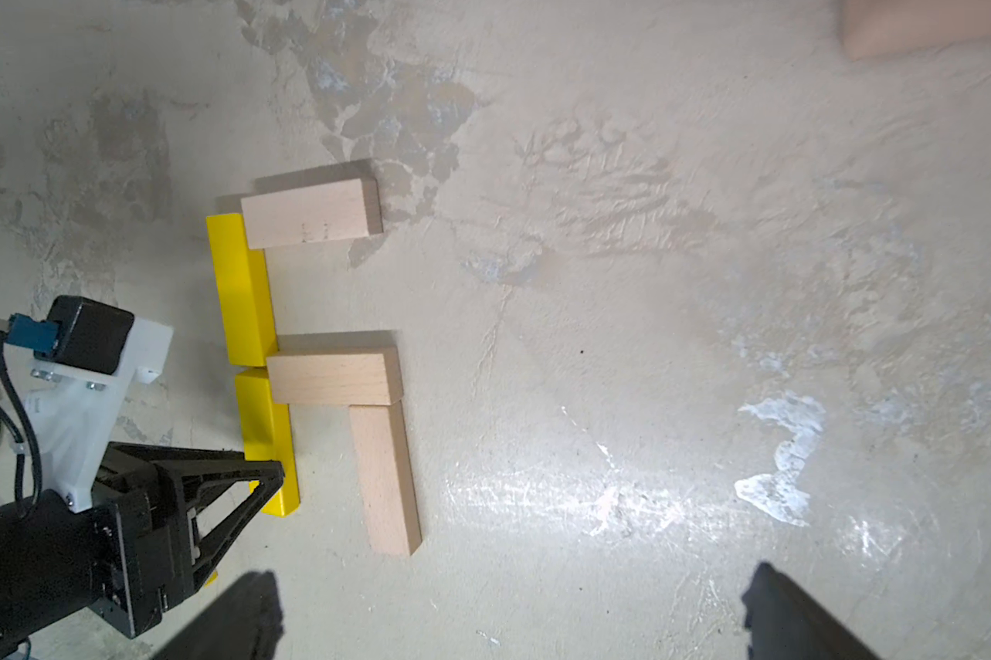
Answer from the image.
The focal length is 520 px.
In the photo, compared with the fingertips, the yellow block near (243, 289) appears higher.
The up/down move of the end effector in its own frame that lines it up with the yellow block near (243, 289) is 0.040 meters down.
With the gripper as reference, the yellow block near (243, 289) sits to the left.
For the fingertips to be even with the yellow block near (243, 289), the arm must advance 0.231 meters.
